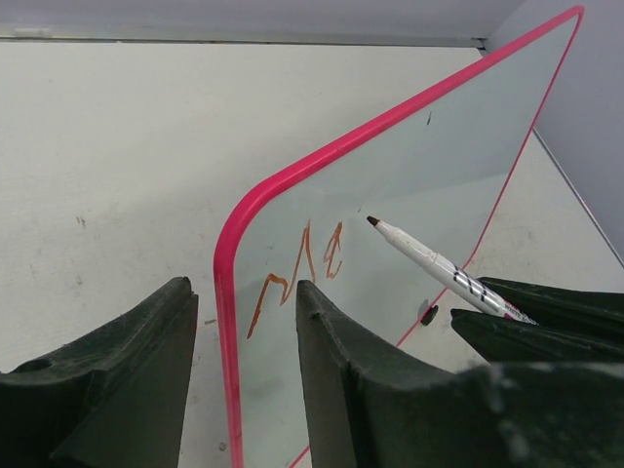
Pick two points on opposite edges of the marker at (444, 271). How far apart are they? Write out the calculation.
Actual size ≈ 7.8 cm
Edges: (367, 217), (513, 319)
Size in pixels = √((513 - 367)² + (319 - 217)²) = 178 px
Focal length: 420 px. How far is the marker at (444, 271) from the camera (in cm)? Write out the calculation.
Distance = focal length × actual size / size in pixels = 420 × 7.8 / 178 = 18.4 cm
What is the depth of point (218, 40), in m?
0.598
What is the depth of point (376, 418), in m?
0.050
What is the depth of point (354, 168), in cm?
17.4
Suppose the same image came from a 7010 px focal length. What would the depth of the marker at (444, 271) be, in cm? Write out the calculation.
Distance = focal length × actual size / size in pixels = 7010 × 7.8 / 178 = 307.2 cm
